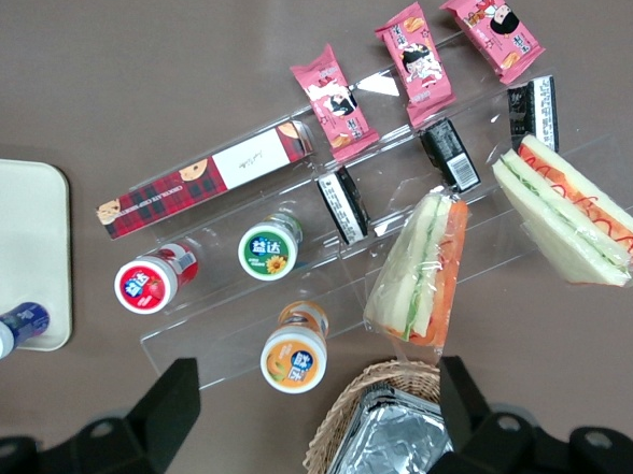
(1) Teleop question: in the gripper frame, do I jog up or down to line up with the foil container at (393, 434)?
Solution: Down
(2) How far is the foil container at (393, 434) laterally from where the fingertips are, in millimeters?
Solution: Right: 65 millimeters
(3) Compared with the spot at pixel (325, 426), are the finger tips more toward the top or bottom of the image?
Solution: Top
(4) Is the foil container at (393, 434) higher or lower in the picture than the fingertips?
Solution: Lower
